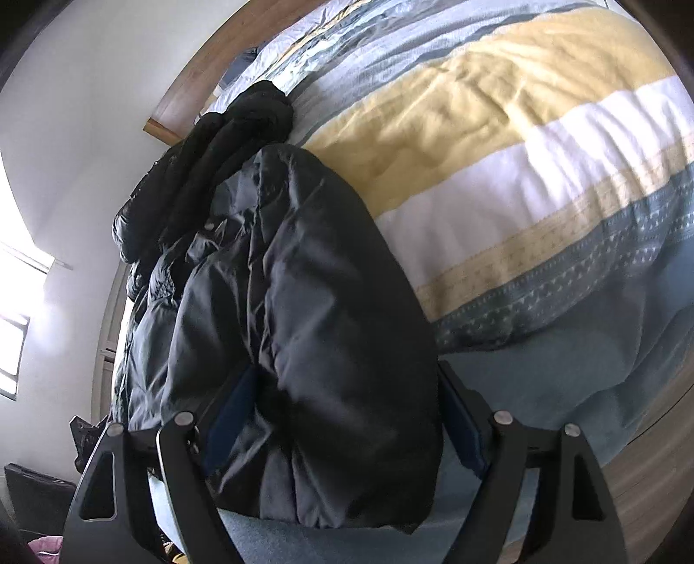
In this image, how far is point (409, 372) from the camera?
0.089 meters

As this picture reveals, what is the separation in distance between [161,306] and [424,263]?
0.224 m

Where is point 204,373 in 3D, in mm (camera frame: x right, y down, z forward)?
(-76, 44, 125)

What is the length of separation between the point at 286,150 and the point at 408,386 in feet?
0.601

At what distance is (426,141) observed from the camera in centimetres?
17.2

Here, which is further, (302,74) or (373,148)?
(302,74)

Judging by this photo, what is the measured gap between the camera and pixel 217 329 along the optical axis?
13.4 centimetres

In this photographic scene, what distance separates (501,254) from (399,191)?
8.1cm

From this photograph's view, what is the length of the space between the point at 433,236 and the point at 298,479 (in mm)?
141

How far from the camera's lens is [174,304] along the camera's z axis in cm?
19.8

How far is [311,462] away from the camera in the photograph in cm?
7.9

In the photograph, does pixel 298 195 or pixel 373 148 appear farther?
pixel 373 148

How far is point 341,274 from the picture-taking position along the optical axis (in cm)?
10.5

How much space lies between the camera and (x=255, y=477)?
9.4 cm

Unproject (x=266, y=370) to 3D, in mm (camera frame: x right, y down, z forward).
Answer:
(-34, 34, 109)

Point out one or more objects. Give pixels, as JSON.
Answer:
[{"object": "window", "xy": [17, 329]}]

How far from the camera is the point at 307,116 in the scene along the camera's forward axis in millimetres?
305

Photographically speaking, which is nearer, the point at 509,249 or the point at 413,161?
the point at 509,249
